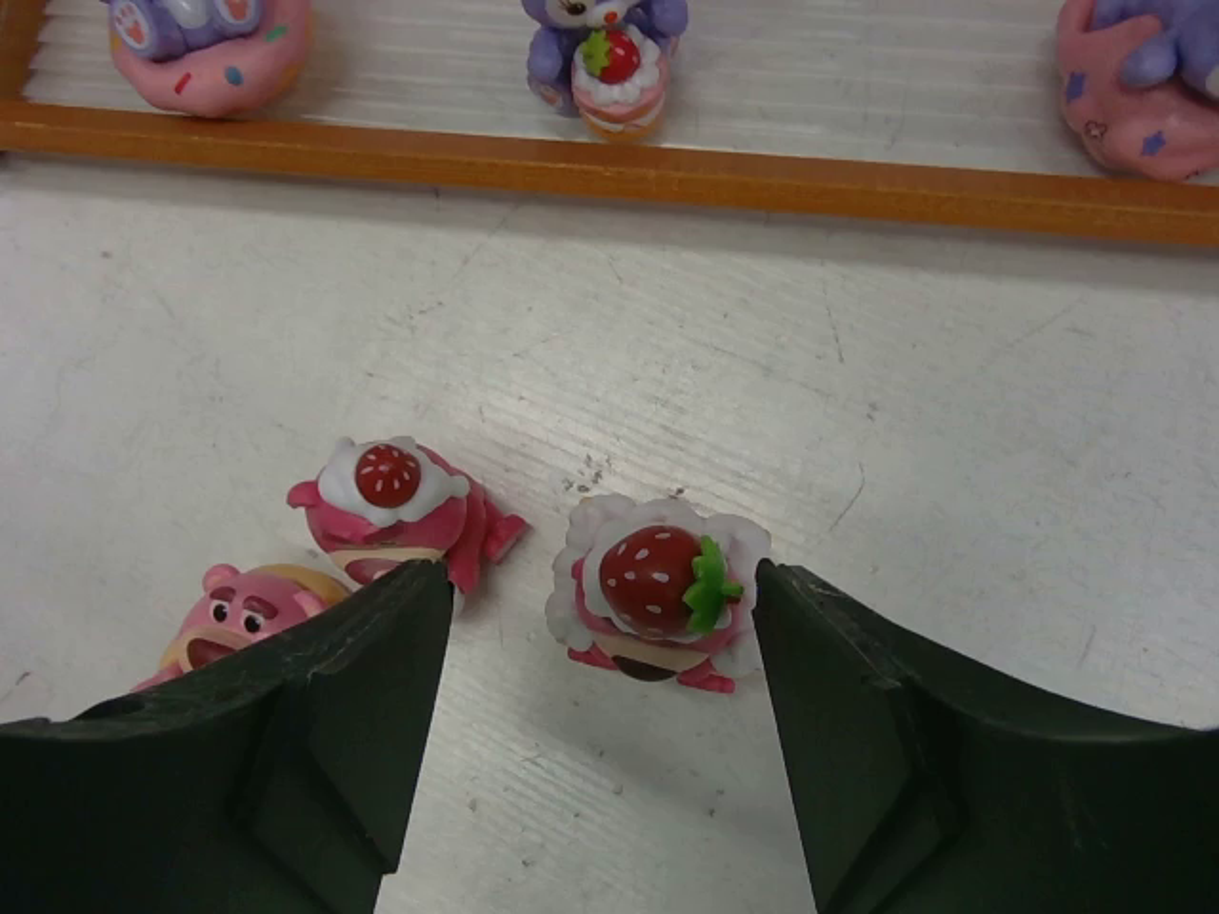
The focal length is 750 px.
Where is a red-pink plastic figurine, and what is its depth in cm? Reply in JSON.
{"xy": [387, 503], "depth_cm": 15.3}
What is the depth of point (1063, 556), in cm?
19.0
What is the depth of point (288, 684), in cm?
8.2
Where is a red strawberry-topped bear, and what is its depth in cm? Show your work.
Pixel: (661, 576)
Edge pixels: (618, 613), (721, 555)
Size in pixels = sqrt((721 - 618)**2 + (613 - 555)**2) = 118 px
Real size ~ 2.2 cm
Depth = focal length * real size / size in pixels = 750 * 2.2 / 118 = 14.0 cm
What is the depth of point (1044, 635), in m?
0.187
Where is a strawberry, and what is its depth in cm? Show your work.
Pixel: (612, 56)
Edge pixels: (583, 57), (639, 57)
Size in pixels = 639 - 583 = 56 px
Real size ~ 1.4 cm
Depth = focal length * real size / size in pixels = 750 * 1.4 / 56 = 18.8 cm
